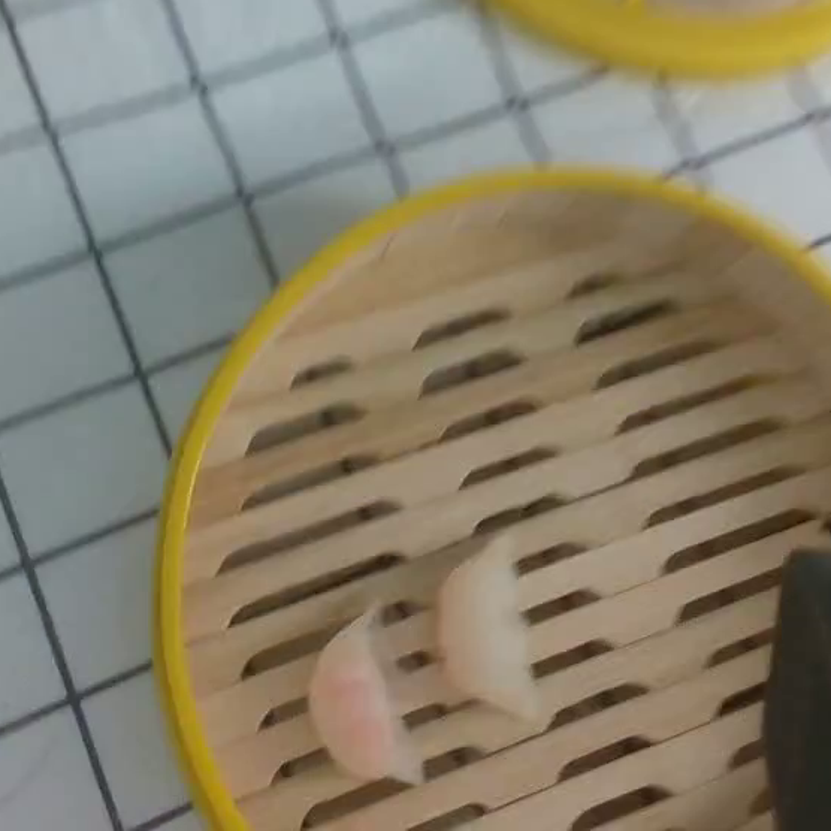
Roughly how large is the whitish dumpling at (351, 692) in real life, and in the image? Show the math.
Actual span ≈ 4.0 cm
Opposite edges: (335, 636), (377, 778)
Span in pixels = √((377 − 335)² + (778 − 636)²) = 148 px
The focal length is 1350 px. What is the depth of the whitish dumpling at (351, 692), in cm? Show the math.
Depth = focal length × actual span ÷ span in pixels = 1350 × 4.0 ÷ 148 = 36.5 cm
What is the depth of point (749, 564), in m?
0.40
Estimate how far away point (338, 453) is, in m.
0.39
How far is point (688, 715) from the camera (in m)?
0.39
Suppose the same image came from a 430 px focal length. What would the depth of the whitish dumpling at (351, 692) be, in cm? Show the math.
Depth = focal length × actual span ÷ span in pixels = 430 × 4.0 ÷ 148 = 11.6 cm
